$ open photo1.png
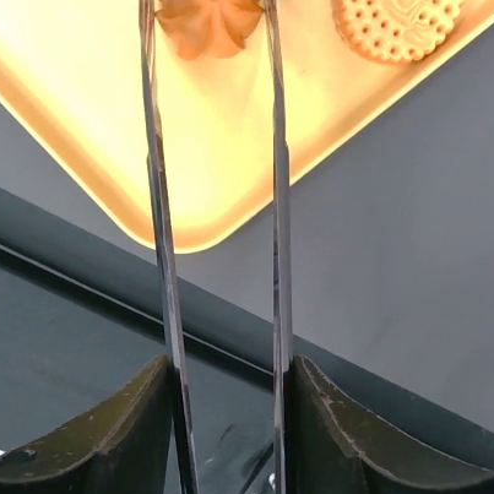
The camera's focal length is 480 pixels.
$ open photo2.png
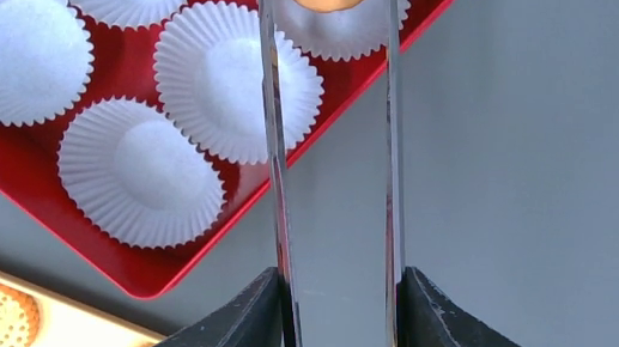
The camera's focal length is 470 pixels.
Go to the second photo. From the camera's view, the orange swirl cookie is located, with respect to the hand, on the left.
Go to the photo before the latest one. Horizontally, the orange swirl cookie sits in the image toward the right.
